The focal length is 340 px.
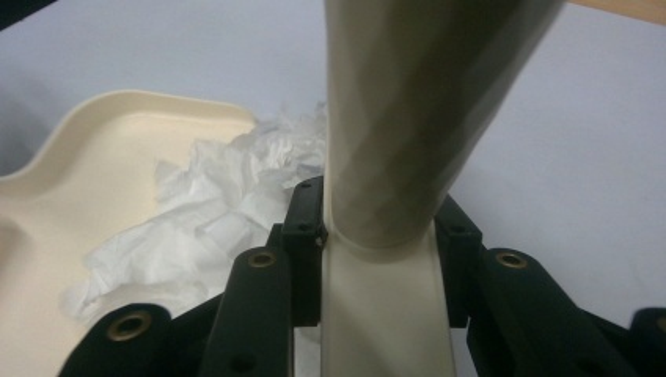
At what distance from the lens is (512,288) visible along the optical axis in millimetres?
64

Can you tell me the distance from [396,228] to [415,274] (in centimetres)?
1.4

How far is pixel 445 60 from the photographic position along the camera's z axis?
37 mm

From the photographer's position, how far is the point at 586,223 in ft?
0.556

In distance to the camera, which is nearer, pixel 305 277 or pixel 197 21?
pixel 305 277

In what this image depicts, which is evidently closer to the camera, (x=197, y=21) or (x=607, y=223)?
(x=607, y=223)

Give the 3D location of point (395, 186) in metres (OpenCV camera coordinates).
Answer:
(0.011, 0.000, 0.058)

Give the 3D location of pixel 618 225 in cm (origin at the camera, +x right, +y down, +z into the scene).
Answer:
(14.1, 1.8, 16.8)

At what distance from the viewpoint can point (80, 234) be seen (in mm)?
192

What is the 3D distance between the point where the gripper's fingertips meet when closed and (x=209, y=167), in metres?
0.117

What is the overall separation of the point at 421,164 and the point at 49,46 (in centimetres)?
37.9

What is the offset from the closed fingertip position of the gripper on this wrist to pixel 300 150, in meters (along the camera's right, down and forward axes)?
(-0.027, -0.029, 0.085)

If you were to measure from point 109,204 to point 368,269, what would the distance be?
0.180 metres

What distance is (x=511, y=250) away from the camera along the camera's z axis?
76mm

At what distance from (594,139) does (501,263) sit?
0.174 metres

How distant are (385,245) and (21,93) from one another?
330 mm

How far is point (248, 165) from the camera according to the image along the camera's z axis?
0.195 metres

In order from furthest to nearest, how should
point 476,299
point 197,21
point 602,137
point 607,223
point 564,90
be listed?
point 197,21
point 564,90
point 602,137
point 607,223
point 476,299

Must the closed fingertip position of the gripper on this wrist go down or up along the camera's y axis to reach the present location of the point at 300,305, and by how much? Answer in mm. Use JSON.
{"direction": "down", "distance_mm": 22}

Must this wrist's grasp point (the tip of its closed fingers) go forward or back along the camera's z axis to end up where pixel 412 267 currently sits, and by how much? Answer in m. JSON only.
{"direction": "back", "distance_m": 0.034}

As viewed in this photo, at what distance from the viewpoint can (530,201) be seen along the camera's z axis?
179 mm

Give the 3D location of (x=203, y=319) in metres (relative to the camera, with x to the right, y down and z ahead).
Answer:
(-0.026, 0.026, 0.068)

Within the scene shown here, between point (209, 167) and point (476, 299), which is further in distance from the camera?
point (209, 167)

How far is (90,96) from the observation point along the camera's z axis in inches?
10.11

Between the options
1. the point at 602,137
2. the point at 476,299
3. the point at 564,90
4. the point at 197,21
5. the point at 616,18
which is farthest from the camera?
the point at 197,21

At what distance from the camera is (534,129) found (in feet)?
0.664
